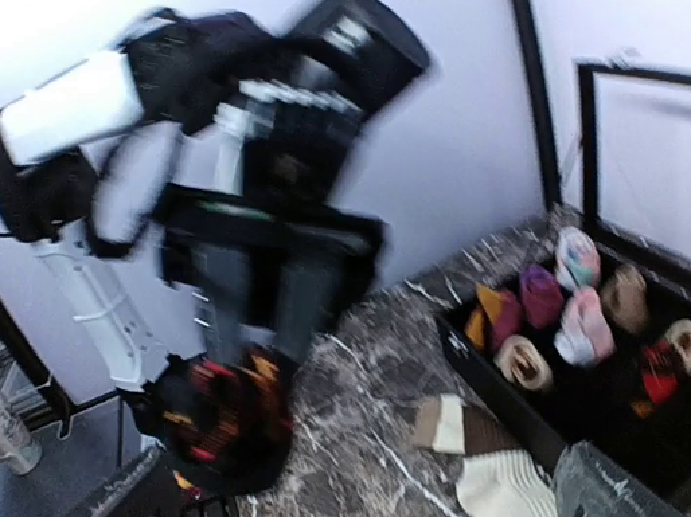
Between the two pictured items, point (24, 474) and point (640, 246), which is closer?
point (640, 246)

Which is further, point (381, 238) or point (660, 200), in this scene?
point (660, 200)

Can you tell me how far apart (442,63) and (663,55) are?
362mm

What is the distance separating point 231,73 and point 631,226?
72.7 cm

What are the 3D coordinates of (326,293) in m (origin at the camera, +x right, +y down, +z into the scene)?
(-0.008, 0.014, 0.179)

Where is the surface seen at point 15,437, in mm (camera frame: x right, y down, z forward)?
(-525, 285, 566)

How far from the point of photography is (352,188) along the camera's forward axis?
0.742 meters

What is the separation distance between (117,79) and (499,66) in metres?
0.701

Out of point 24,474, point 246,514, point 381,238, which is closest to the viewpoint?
point 381,238

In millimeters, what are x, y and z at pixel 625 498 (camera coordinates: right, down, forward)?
(50, 44, 65)

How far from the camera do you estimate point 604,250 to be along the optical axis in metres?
0.545

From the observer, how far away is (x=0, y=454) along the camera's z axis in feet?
1.747

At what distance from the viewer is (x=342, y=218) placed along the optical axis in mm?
197

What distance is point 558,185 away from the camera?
85.9 centimetres

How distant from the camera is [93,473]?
559 millimetres

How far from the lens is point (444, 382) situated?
54.9 centimetres

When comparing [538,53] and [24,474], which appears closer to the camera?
[24,474]

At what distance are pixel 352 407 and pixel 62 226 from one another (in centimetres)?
39.3

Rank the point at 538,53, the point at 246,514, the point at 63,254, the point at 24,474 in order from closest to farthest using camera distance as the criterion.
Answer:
the point at 63,254, the point at 246,514, the point at 24,474, the point at 538,53

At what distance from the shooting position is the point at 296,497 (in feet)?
1.511

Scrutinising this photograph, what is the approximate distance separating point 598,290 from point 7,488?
0.951m

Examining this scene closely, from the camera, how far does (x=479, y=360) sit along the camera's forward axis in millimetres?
463

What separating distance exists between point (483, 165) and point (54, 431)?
0.916 m
